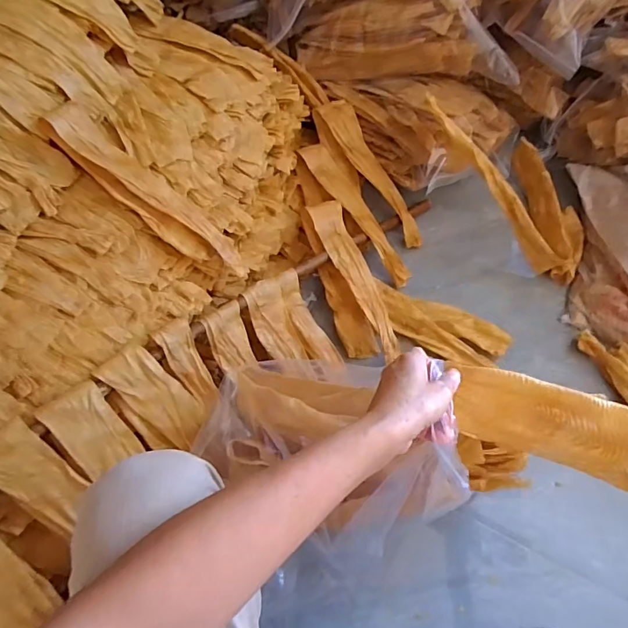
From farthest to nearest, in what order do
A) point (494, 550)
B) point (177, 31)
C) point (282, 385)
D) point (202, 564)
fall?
point (177, 31) → point (494, 550) → point (282, 385) → point (202, 564)

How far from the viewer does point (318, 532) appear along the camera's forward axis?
0.576 metres

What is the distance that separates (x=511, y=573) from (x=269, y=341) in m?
0.516

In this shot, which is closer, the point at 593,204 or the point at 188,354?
the point at 188,354

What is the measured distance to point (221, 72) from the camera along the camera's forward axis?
814 millimetres

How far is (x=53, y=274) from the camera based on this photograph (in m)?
0.656

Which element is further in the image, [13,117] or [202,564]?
[13,117]

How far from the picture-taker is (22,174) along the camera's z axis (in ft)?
2.119

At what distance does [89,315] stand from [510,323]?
2.417 ft

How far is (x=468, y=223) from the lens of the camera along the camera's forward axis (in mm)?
957

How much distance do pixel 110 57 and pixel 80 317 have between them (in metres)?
0.433

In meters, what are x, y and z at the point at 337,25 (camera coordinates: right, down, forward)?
(0.048, -0.584, 0.927)

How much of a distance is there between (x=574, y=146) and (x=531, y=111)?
13.1 cm

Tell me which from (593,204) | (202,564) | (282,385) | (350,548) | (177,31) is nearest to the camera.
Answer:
(202,564)

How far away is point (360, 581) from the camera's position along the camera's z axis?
2.230 feet

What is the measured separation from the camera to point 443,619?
0.669 m

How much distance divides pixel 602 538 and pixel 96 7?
1124 mm

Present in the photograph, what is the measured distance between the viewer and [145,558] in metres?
0.268

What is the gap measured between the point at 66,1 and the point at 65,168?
241 millimetres

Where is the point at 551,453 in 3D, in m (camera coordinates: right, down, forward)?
(0.216, 0.127, 0.416)

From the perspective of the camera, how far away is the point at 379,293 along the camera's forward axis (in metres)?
0.855

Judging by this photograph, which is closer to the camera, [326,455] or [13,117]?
[326,455]

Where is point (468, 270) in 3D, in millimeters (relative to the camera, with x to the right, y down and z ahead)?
(314, -88, 932)
